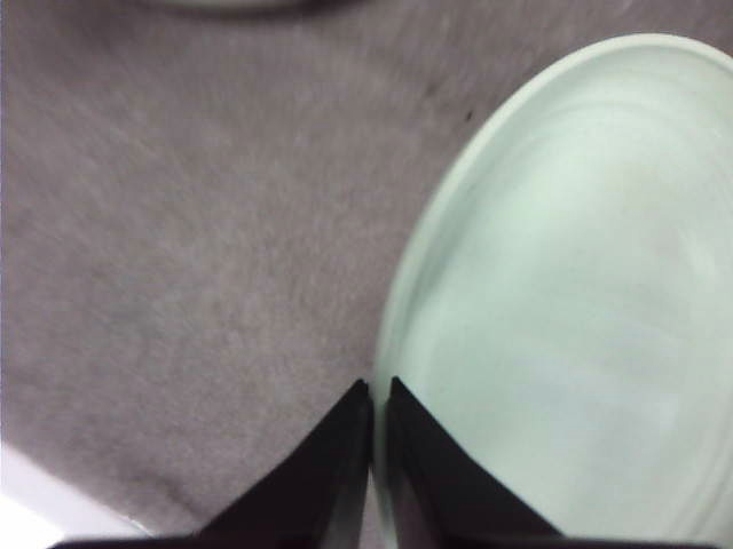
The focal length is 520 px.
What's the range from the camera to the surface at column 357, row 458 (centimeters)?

9 centimeters

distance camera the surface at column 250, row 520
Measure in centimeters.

7 centimeters

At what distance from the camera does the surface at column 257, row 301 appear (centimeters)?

25 centimeters

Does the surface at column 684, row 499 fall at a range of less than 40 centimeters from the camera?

yes

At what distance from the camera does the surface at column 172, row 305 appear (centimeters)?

24 centimeters

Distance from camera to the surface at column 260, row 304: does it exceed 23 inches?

no

